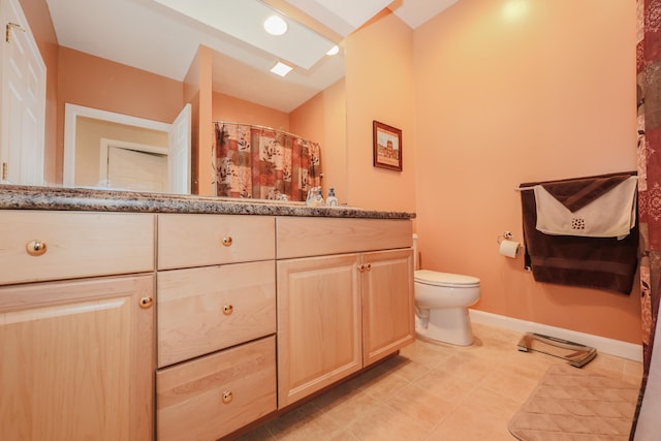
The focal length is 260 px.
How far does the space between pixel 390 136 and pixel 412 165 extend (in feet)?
1.31

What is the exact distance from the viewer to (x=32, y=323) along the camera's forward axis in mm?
574

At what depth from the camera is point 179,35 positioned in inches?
50.6

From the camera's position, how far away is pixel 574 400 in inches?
45.7

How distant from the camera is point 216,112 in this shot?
4.59ft

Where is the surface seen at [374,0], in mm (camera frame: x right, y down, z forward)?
(289, -1448, 1723)

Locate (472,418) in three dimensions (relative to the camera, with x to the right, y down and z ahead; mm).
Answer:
(581, 812, 1071)

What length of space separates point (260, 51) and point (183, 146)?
2.60 feet

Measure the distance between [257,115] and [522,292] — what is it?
7.09ft

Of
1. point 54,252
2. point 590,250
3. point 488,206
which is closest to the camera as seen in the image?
point 54,252

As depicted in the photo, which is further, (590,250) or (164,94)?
(590,250)

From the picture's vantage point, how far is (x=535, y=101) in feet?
5.93

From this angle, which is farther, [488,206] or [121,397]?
[488,206]

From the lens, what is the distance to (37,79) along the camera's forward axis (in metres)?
0.97

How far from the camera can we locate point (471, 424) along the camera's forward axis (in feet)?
3.41

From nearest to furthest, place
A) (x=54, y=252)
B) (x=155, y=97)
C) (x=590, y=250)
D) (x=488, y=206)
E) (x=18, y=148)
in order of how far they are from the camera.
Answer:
1. (x=54, y=252)
2. (x=18, y=148)
3. (x=155, y=97)
4. (x=590, y=250)
5. (x=488, y=206)

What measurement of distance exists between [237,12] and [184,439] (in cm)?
193

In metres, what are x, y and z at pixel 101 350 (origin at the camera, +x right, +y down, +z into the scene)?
(-0.56, 0.32, 0.64)

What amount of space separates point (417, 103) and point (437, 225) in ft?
3.78

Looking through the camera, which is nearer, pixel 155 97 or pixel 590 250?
pixel 155 97

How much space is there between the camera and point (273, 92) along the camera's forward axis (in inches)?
63.4

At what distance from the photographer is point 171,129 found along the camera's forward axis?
48.6 inches

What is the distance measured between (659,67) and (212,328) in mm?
2205
